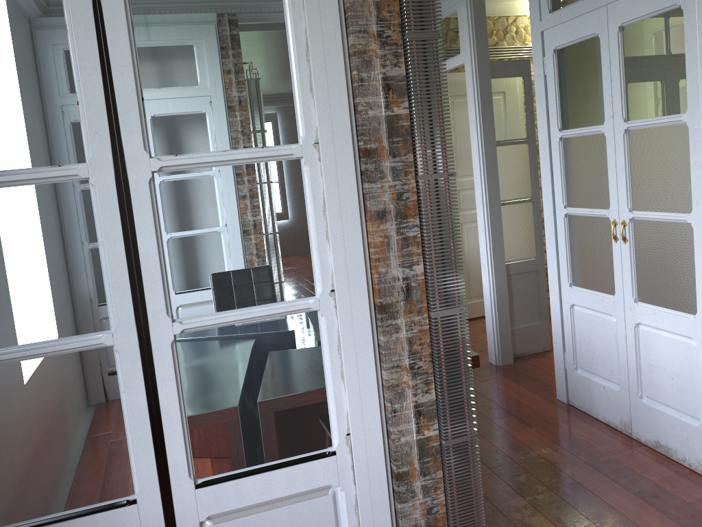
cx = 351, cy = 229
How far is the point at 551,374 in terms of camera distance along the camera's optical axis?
414 cm

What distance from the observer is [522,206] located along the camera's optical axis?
14.7 ft

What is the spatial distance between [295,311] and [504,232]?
120 inches

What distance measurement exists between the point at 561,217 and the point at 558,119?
1.81 ft

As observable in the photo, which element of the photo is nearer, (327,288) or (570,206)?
(327,288)

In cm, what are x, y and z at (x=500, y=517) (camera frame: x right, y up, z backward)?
(64, -122, -258)

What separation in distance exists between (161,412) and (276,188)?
26.3 inches

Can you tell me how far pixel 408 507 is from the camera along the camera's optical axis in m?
1.82

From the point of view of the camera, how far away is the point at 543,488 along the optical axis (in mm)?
2761

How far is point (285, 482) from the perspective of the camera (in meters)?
1.72

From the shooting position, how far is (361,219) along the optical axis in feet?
5.69

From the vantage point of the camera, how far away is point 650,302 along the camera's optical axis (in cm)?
292

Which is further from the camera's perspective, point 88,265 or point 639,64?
point 639,64

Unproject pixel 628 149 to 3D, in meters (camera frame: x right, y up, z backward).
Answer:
(1.34, 0.39, -2.92)

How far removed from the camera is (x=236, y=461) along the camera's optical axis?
169 cm

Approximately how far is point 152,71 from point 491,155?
309 centimetres

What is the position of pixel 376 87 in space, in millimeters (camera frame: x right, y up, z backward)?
(70, 396, -1696)

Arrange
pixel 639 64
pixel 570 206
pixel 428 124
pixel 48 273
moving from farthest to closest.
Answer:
pixel 570 206 → pixel 639 64 → pixel 428 124 → pixel 48 273

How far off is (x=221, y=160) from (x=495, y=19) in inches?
184

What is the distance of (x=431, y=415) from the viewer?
182 centimetres

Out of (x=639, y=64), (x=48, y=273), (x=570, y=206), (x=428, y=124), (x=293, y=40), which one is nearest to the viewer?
(x=48, y=273)

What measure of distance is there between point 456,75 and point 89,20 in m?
4.40

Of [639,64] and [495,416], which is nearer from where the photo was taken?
[639,64]
